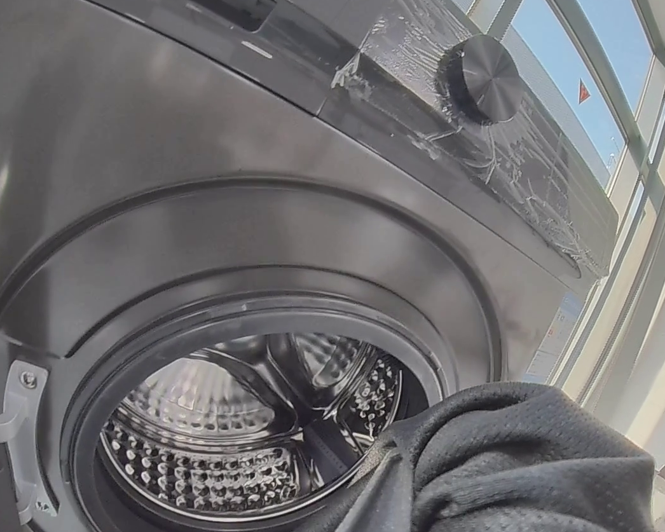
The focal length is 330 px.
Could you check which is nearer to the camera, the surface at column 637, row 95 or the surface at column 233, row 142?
Pretty sure it's the surface at column 233, row 142.
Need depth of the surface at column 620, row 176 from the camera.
Depth: 1.520 metres.
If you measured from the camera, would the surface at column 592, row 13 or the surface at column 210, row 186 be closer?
I'd say the surface at column 210, row 186.
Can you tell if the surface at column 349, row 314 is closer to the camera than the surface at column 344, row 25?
no
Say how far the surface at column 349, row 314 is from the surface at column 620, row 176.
Around 2.283 metres.
